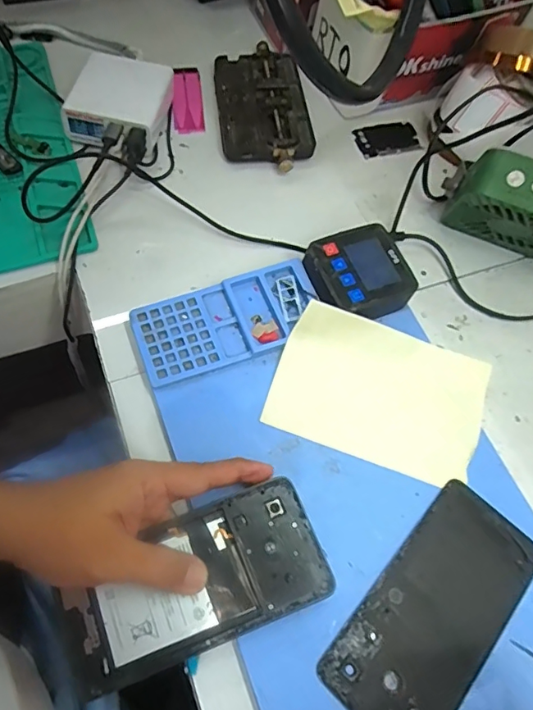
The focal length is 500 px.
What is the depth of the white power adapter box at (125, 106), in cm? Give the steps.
Edges: (64, 101), (166, 121)
Real size across the view ≈ 10.4 cm
Size in pixels = √((166 - 64)² + (121 - 101)²) = 104 px
Depth = focal length · real size / size in pixels = 500 · 10.4 / 104 = 50.0 cm
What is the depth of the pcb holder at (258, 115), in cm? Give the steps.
Edges: (264, 41), (264, 162)
Real size across the view ≈ 12.4 cm
Size in pixels = 162 - 41 = 121 px
Depth = focal length · real size / size in pixels = 500 · 12.4 / 121 = 51.2 cm
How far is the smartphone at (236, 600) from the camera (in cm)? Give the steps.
Edges: (67, 641), (313, 529)
Real size across the view ≈ 16.4 cm
Size in pixels = √((313 - 67)² + (641 - 529)²) = 270 px
Depth = focal length · real size / size in pixels = 500 · 16.4 / 270 = 30.4 cm
